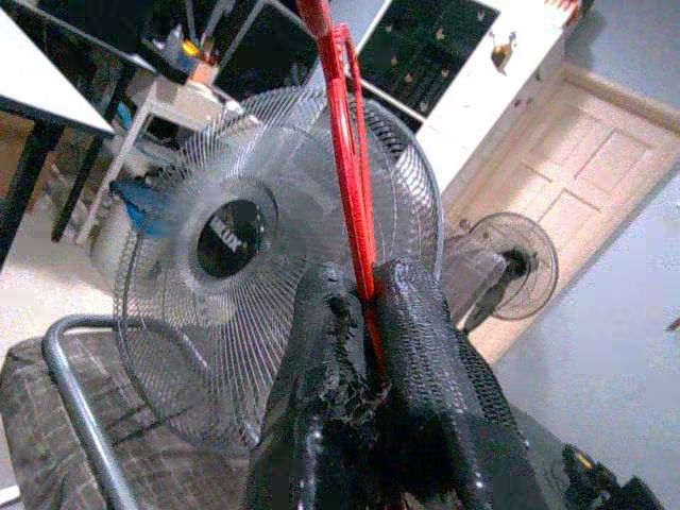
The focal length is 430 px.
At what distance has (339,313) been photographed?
2.81 inches

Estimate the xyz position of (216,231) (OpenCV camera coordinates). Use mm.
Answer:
(-135, -25, 467)

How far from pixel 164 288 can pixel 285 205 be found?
0.607 feet

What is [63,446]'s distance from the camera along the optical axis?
1.654ft

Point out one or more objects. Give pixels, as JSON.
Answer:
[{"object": "hanger", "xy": [345, 139]}]

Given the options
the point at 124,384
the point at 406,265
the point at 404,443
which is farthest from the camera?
the point at 124,384

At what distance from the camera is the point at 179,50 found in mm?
1382

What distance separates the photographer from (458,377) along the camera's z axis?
0.06m

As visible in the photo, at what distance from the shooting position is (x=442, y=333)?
0.225 ft

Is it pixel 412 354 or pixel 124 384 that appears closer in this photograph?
pixel 412 354

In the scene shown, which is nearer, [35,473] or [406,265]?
[406,265]

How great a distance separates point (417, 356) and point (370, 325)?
0.01 metres

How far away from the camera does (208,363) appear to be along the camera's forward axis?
1.501ft

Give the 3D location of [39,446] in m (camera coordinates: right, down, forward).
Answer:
(-0.355, 0.227, 0.508)

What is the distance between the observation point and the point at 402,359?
2.50 inches

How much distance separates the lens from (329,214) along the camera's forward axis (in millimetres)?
427

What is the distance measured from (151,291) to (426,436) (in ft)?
1.71

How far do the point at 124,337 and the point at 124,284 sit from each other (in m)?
0.07
